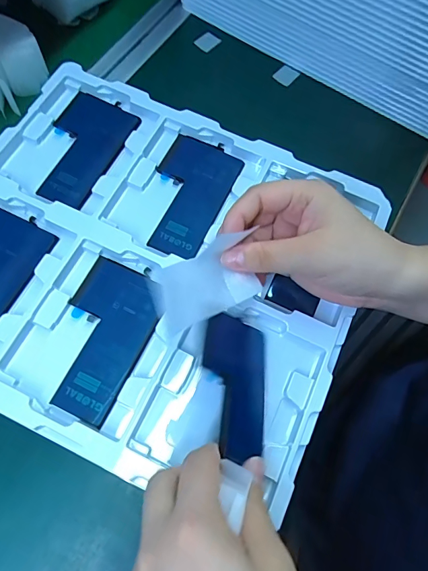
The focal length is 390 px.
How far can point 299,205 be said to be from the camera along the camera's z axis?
256 mm

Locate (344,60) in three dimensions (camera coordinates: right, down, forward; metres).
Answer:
(0.127, -0.219, 0.383)

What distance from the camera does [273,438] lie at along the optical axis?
266mm

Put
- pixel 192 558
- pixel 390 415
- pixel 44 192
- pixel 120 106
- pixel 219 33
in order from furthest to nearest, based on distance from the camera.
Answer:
pixel 219 33 → pixel 120 106 → pixel 44 192 → pixel 390 415 → pixel 192 558

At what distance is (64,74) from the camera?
1.184 ft

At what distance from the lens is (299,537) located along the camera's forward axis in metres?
0.34

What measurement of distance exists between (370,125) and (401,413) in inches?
11.73

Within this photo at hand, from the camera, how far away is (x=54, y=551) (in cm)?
25.7

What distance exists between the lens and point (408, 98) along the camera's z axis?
1.232 feet

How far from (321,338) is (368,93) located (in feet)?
0.88

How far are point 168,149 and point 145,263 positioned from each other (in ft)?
0.36

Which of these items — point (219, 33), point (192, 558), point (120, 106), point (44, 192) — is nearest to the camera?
point (192, 558)

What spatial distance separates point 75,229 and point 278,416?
0.20 meters

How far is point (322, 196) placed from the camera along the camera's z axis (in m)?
0.26

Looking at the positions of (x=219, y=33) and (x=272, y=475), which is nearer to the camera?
(x=272, y=475)

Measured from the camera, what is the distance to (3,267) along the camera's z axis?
0.30 m

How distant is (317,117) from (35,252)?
0.33m

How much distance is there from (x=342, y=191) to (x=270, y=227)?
8.9 cm

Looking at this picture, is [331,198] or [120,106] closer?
[331,198]

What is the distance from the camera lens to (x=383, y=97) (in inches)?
15.35

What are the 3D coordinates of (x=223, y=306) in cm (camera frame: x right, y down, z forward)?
(0.6, 1.4, 25.8)

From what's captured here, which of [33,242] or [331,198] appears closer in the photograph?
[331,198]

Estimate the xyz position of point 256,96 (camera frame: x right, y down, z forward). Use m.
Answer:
(0.048, -0.214, 0.447)
